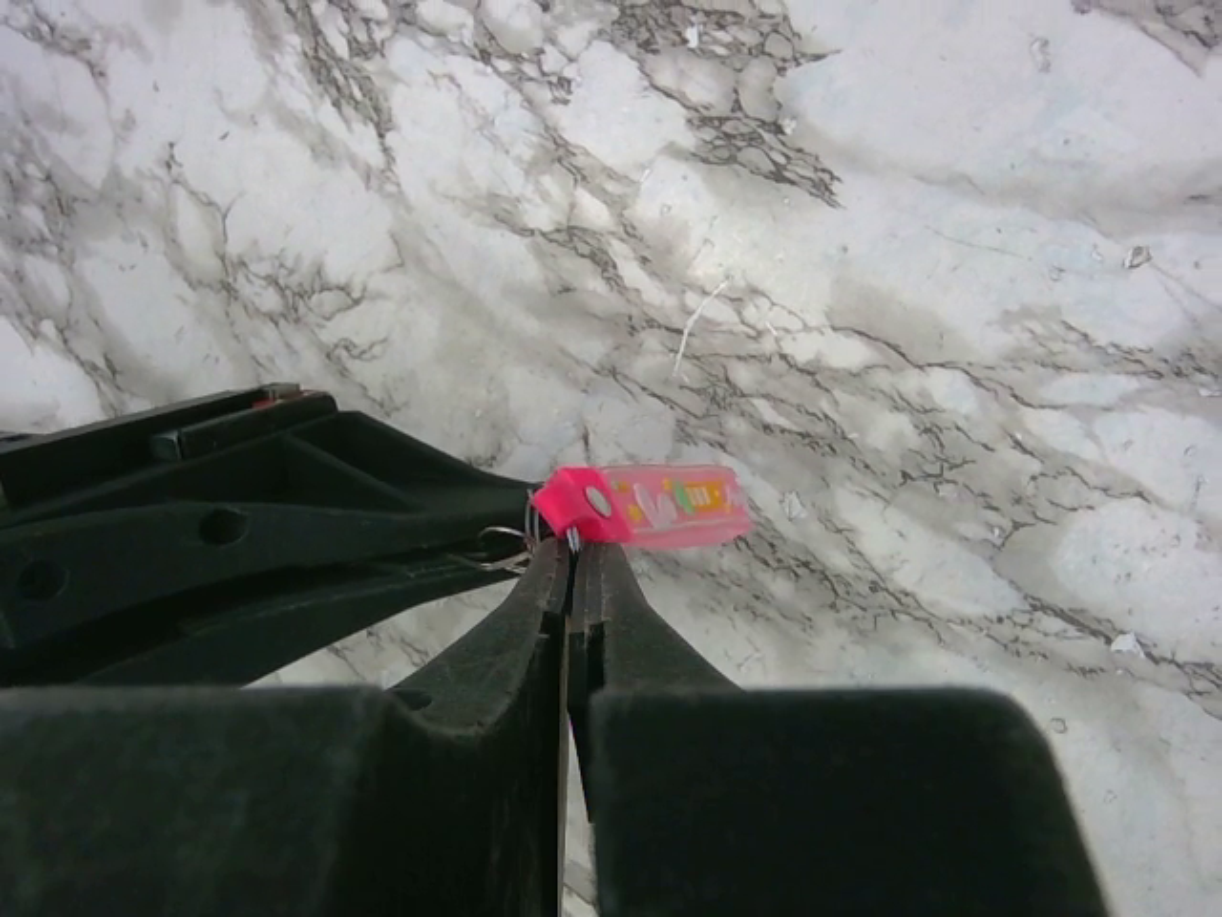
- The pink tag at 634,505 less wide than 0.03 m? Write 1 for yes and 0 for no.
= 1
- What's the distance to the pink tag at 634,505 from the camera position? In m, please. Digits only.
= 0.158
